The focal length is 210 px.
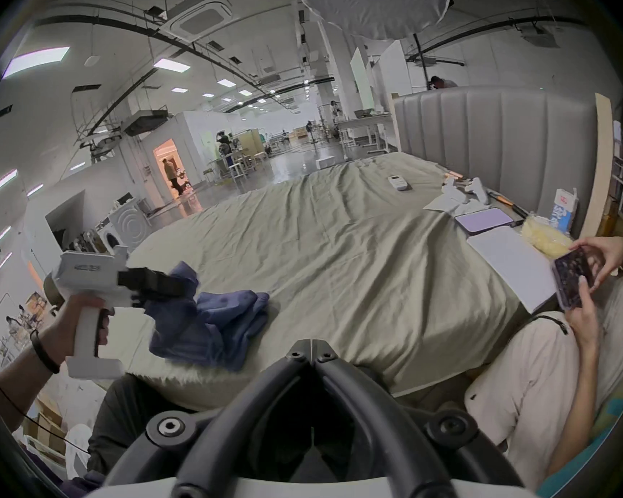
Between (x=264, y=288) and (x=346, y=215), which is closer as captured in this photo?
(x=264, y=288)

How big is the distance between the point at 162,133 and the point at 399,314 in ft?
28.888

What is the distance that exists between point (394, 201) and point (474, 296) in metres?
0.396

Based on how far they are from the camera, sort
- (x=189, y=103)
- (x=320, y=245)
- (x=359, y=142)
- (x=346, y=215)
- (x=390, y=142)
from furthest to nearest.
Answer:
1. (x=189, y=103)
2. (x=359, y=142)
3. (x=390, y=142)
4. (x=346, y=215)
5. (x=320, y=245)

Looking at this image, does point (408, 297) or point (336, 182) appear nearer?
point (408, 297)

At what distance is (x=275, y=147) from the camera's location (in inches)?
261.52

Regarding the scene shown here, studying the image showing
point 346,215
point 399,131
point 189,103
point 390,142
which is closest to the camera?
point 346,215

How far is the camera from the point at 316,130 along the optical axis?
259.97 inches

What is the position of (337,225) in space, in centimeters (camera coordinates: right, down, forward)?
(7.3, -6.6, 55.9)

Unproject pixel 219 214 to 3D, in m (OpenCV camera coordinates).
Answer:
(-0.489, -0.187, 1.012)

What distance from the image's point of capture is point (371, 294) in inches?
13.14

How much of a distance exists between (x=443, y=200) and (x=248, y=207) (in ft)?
2.641

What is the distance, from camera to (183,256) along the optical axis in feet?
2.281

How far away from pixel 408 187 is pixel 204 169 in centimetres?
751.3

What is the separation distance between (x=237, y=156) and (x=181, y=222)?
17.904 ft

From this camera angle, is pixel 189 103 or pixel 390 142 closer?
pixel 390 142

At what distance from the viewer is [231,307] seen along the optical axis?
332 millimetres

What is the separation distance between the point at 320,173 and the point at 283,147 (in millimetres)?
6470

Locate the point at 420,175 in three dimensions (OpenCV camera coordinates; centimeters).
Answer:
(44.1, -30.1, 72.1)

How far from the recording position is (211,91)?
18.226 feet

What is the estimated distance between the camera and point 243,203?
1028 millimetres

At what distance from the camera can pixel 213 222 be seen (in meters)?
0.921

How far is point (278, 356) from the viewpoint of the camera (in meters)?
0.278
